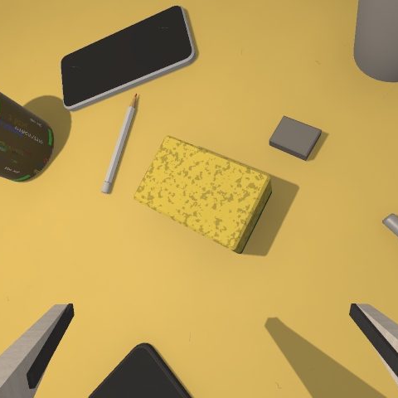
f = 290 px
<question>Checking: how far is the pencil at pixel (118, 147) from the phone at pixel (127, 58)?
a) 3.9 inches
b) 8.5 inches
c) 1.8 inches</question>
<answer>a</answer>
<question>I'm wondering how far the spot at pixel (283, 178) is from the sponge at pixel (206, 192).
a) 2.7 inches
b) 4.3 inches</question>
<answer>a</answer>
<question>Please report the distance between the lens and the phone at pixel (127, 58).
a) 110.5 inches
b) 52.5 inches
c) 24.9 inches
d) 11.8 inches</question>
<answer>d</answer>
